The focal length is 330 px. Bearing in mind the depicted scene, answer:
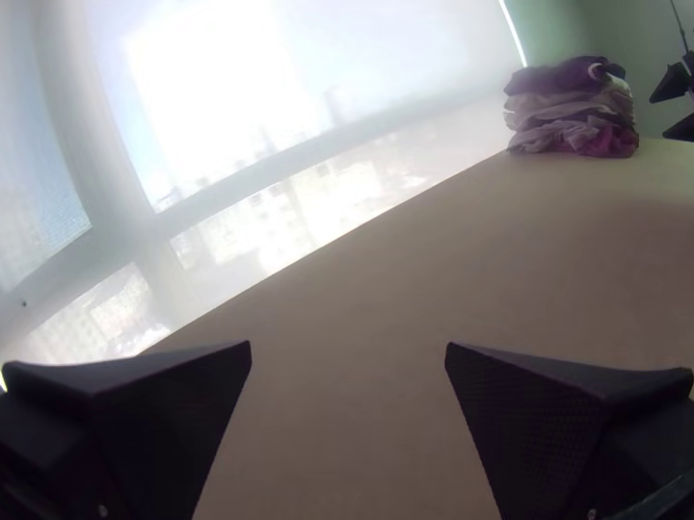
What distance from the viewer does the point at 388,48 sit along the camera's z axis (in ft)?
2.38

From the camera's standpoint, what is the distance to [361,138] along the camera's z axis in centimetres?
75.6

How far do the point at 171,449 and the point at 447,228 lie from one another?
0.45 meters

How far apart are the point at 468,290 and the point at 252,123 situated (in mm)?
556

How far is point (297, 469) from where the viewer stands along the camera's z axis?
0.19 metres

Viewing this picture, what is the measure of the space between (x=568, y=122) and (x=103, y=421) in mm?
808

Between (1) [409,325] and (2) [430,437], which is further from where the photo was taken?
(1) [409,325]

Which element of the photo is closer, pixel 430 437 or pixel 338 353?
pixel 430 437

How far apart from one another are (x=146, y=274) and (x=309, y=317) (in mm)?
436

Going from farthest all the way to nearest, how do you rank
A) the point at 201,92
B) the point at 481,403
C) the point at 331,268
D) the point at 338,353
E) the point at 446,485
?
the point at 201,92 → the point at 331,268 → the point at 338,353 → the point at 446,485 → the point at 481,403

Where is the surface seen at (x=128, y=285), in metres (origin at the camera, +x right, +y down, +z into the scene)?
(-0.452, 0.051, 0.583)

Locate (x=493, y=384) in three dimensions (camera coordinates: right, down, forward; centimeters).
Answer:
(3.8, 3.2, 7.6)

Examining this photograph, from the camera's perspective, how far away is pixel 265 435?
23.1cm

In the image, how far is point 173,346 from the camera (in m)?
0.42

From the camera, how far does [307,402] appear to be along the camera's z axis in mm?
254

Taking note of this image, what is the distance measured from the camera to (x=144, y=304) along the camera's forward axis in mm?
604

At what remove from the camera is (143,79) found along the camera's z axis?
1.680ft

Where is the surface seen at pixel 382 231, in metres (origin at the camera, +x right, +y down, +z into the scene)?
(0.056, -0.045, 0.529)

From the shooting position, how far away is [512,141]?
0.71 metres

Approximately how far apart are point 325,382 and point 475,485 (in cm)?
15.5

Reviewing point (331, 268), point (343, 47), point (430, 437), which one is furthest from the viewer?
point (343, 47)

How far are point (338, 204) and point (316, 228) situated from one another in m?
0.08

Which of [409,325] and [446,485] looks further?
[409,325]
